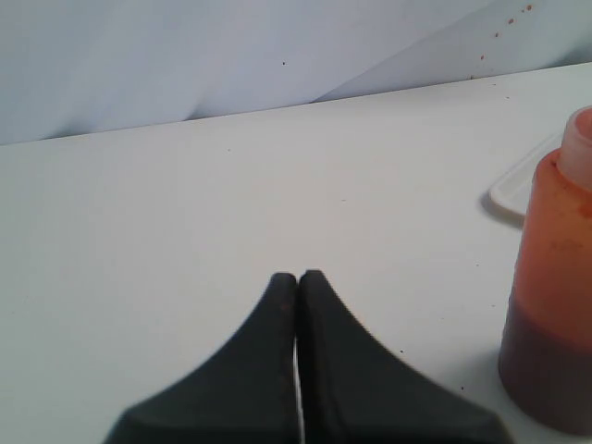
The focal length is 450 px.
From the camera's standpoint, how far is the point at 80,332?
0.36 meters

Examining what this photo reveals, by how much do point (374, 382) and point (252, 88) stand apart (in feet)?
2.10

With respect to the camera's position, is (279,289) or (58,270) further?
(58,270)

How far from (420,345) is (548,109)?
40.9cm

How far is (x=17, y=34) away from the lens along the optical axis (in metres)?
0.60

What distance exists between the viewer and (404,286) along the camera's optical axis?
0.36m

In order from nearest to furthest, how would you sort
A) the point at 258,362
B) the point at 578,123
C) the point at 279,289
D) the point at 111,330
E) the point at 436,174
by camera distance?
1. the point at 258,362
2. the point at 279,289
3. the point at 578,123
4. the point at 111,330
5. the point at 436,174

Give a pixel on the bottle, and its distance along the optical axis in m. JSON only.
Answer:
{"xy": [555, 296], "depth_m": 0.215}

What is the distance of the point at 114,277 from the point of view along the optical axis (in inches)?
16.39

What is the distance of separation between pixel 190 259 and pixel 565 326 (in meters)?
0.30

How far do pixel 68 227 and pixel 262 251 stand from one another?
0.23 metres

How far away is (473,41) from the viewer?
2.169 ft

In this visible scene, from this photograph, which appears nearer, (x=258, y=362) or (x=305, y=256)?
(x=258, y=362)

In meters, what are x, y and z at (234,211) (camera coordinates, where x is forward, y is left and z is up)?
(0.479, 0.063, -0.011)

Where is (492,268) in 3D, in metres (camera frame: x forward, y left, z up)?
(0.364, -0.157, -0.054)

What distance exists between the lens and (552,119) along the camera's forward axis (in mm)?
551

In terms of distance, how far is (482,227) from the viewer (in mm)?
407

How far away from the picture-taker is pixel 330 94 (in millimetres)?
692
